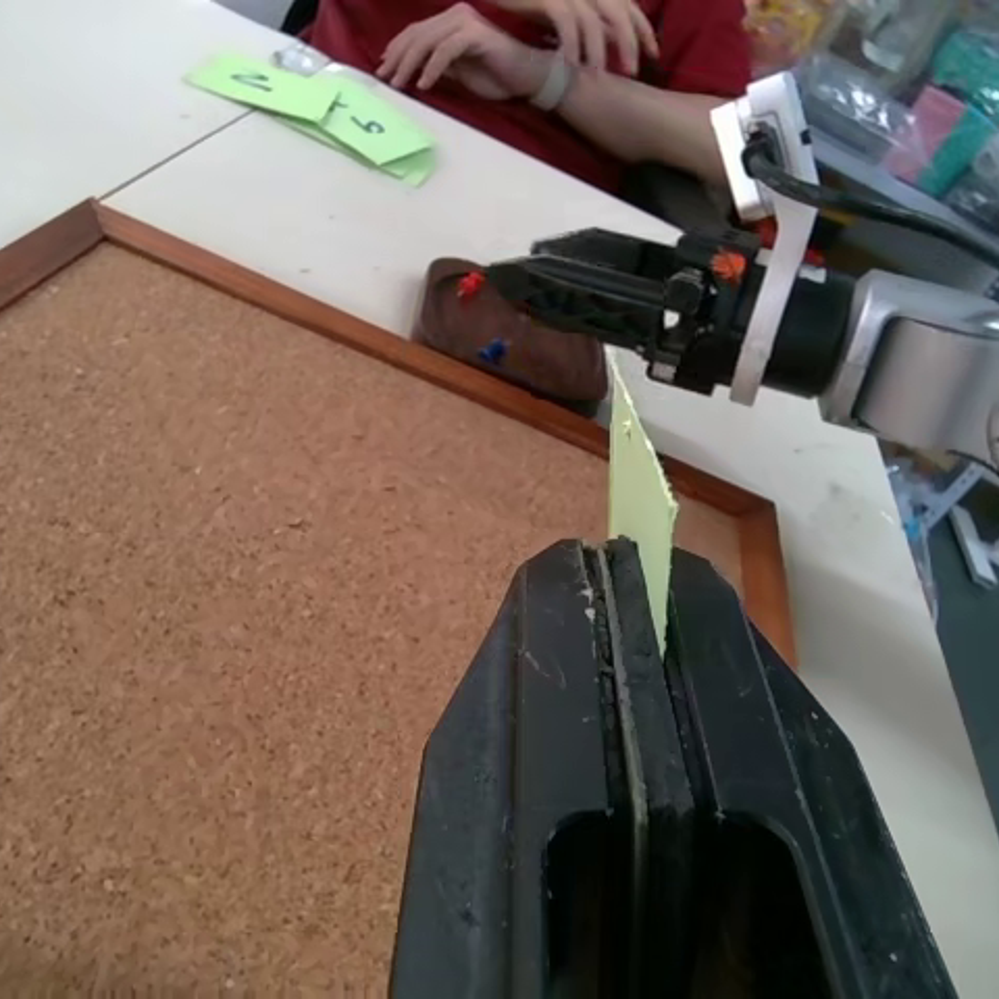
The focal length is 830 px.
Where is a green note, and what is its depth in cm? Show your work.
Position in the image: (242, 78)
Opposite edges: (191, 71), (332, 100)
Size in pixels = √((332 - 191)² + (100 - 71)²) = 144 px
Actual size ≈ 7.9 cm
Depth = focal length × actual size / size in pixels = 830 × 7.9 / 144 = 45.5 cm
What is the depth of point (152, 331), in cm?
27.6
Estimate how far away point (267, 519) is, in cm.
23.9
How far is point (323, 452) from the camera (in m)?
0.269
